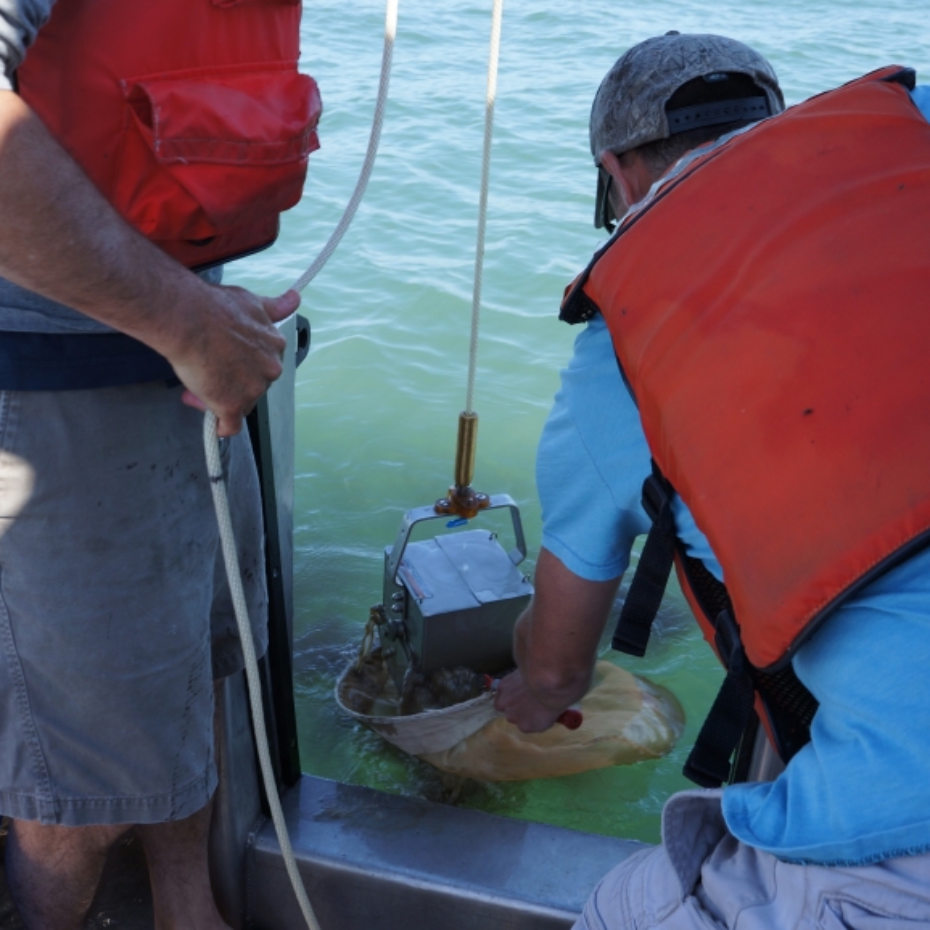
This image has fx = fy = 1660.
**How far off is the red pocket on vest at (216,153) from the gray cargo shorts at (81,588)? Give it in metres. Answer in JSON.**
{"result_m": 0.51}

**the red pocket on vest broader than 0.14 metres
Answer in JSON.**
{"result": true}

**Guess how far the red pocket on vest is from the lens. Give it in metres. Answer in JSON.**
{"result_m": 1.71}

